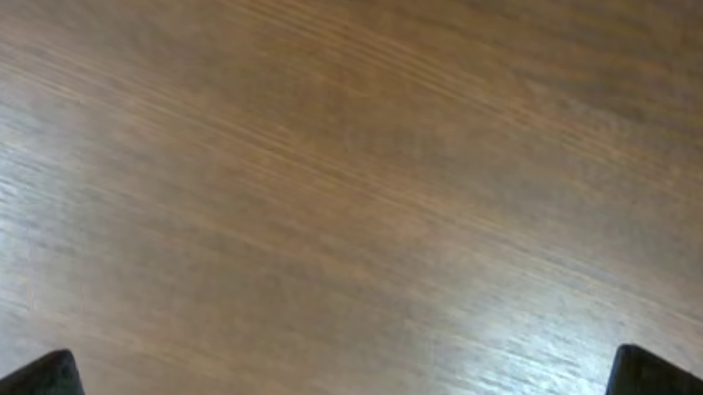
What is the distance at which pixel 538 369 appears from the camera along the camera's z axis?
0.776ft

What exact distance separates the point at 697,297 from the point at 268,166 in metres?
0.18

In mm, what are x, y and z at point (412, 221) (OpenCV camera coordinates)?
(24, 9, 216)

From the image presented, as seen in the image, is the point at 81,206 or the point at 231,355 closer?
the point at 81,206

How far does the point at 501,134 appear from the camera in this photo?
20.2 cm

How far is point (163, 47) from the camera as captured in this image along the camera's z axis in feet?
0.65

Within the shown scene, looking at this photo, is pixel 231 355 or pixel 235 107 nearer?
pixel 235 107

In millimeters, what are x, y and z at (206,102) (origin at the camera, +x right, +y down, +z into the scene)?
(-55, -36, 204)

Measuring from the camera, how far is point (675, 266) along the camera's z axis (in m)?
0.22

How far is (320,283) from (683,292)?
148 mm

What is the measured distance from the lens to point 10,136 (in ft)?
0.69

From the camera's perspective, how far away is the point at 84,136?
0.690ft

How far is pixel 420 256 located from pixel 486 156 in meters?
0.05

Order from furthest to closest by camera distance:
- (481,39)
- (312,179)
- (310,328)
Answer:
1. (310,328)
2. (312,179)
3. (481,39)

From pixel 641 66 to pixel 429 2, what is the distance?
79 millimetres

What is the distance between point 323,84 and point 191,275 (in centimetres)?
9.8

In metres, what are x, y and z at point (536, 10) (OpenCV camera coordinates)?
(0.064, -0.065, 0.187)

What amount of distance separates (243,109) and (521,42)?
0.10 meters

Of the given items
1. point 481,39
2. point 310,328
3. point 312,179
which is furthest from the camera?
point 310,328

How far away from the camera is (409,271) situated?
224 mm

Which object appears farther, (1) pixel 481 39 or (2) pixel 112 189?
(2) pixel 112 189

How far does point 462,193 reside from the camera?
0.692 feet

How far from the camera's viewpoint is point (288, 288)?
229mm
